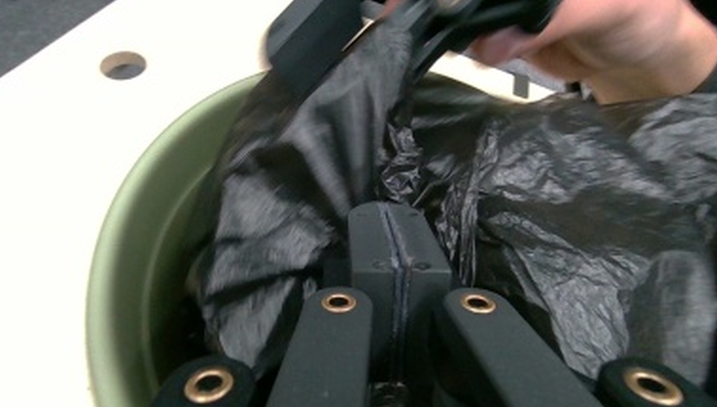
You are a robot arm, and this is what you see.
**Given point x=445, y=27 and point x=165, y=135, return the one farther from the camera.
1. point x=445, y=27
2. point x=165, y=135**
2

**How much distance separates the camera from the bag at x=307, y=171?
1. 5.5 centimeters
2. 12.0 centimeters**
2

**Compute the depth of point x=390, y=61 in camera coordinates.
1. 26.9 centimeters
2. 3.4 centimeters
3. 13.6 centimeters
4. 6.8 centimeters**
3

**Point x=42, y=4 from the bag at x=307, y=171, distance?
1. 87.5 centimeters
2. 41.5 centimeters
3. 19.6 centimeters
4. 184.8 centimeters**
4

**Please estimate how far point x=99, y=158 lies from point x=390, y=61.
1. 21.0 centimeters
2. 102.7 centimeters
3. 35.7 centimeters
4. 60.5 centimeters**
3

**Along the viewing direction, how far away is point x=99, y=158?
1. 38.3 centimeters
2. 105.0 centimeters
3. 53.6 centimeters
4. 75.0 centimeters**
1

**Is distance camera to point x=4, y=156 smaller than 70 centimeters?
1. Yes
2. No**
1

